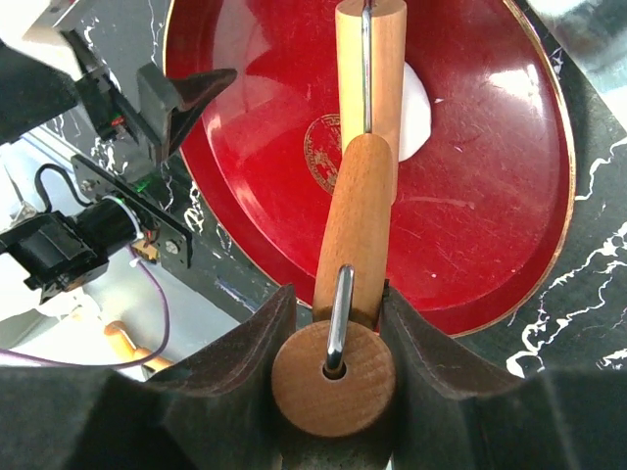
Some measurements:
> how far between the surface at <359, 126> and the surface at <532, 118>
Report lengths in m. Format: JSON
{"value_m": 0.102}
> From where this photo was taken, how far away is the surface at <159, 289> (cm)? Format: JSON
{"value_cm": 65.3}
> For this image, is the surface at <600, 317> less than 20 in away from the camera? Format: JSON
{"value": true}
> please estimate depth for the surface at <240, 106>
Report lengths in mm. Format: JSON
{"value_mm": 335}
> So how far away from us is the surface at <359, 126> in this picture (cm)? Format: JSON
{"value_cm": 18.6}
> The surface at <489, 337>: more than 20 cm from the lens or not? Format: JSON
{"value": true}
